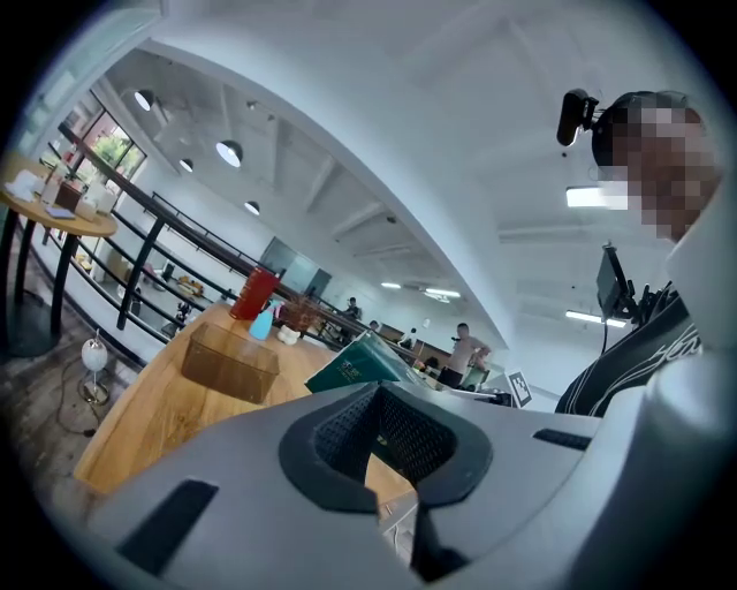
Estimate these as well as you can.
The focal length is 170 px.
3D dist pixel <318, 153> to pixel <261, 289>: 4.04m
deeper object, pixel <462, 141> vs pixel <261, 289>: pixel <462, 141>
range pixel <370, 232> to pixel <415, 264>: 1.78m
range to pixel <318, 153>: 3.21m
